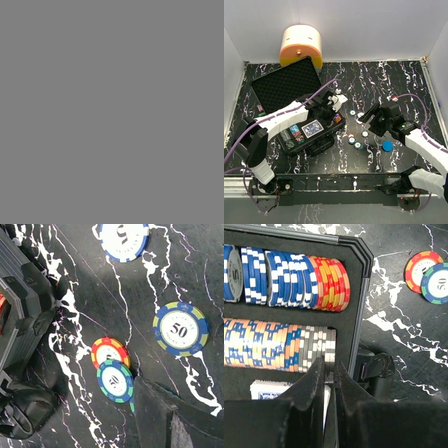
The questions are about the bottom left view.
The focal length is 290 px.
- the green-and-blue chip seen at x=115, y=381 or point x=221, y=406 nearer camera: point x=221, y=406
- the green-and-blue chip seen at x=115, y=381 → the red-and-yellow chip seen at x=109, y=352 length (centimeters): 2.6
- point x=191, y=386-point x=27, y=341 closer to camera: point x=191, y=386
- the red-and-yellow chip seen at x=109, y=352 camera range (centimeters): 25.3
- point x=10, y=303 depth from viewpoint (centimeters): 23.8
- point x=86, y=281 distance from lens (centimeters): 24.7
